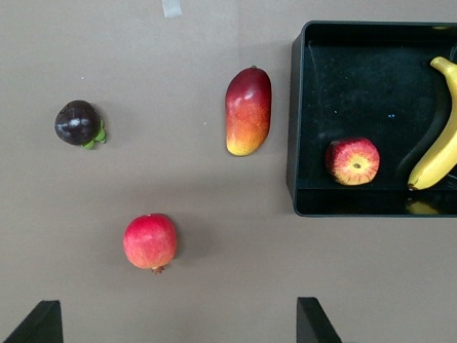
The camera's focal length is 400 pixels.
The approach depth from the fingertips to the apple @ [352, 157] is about 14.5 inches.
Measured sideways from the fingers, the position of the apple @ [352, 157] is 8.0 inches right.
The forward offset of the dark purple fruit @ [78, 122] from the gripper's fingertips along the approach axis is 14.8 inches.
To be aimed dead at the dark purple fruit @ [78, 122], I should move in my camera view up.
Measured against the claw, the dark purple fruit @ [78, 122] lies left.
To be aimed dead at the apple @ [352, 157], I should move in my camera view up.
